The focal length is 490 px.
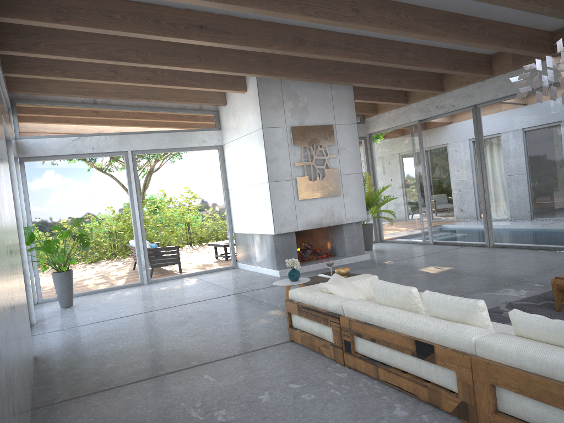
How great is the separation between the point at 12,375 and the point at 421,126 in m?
9.54

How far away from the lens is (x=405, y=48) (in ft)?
25.8

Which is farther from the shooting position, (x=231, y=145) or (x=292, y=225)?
(x=231, y=145)

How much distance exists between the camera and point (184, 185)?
33.5 feet

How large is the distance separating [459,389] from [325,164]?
662 centimetres

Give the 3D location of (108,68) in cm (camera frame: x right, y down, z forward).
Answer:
(-285, -234, 800)

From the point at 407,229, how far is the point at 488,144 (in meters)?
2.92

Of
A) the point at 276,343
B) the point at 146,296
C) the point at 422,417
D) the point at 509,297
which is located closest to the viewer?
the point at 422,417

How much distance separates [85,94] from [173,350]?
228 inches

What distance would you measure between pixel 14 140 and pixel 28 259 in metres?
2.15

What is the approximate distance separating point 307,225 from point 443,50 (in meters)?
3.81

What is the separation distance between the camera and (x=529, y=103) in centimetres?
834

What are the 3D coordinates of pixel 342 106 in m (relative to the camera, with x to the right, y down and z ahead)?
(1.18, -2.03, 9.44)

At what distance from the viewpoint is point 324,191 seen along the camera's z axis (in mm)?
9161

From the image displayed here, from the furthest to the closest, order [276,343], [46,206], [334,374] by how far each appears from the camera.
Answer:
[46,206] → [276,343] → [334,374]

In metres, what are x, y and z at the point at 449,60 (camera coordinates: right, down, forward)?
(2.84, -2.56, 8.28)

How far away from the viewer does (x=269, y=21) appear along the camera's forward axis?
6782 mm

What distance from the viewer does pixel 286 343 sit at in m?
4.77

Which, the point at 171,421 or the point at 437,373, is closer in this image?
the point at 437,373

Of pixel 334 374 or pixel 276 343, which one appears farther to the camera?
pixel 276 343

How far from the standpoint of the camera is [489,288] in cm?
610

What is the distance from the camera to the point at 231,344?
496 centimetres

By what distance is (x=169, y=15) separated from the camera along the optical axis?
6.18 meters
